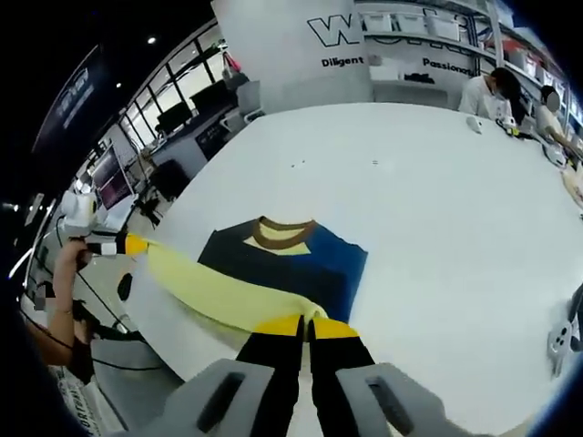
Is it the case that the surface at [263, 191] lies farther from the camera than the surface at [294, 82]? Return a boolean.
False
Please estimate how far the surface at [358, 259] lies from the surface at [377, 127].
~522 mm.
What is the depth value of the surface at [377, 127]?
~575 mm.
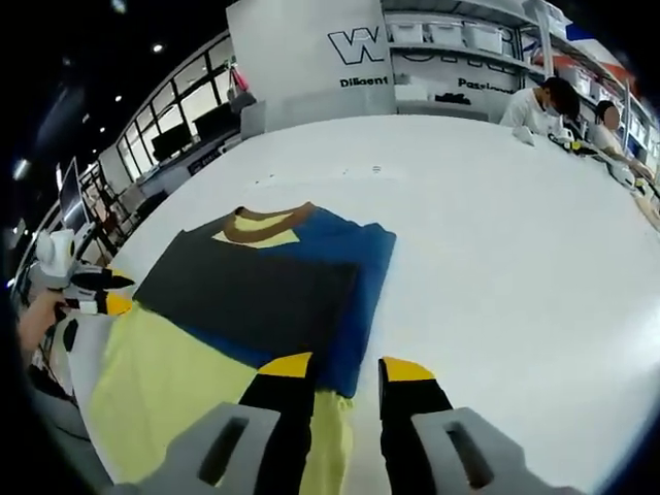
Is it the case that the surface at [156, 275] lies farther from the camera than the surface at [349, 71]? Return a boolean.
False
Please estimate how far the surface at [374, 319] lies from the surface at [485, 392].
~96 mm.
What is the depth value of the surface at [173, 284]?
~210 mm.
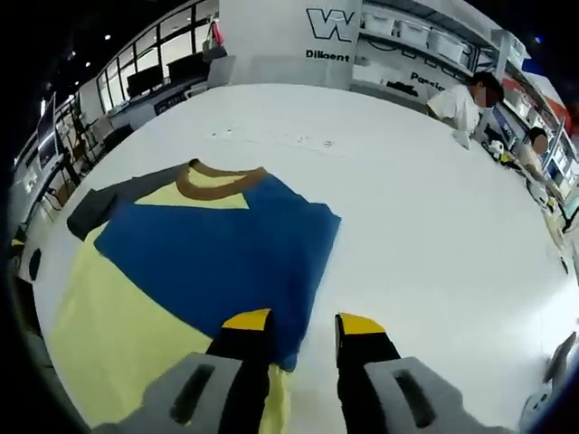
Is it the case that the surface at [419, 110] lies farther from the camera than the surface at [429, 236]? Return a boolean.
True
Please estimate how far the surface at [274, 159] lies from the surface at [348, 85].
~1664 mm.
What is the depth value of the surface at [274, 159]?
~265 mm.
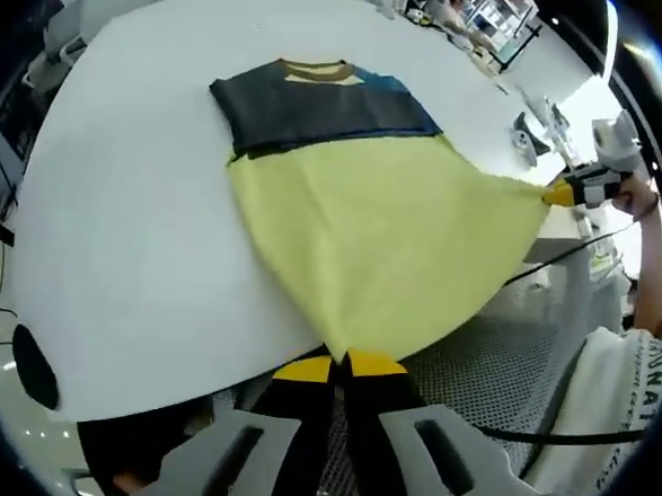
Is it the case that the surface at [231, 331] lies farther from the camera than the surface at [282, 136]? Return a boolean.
False
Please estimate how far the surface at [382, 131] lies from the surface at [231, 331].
~304 mm.
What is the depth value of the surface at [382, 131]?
~300 mm.
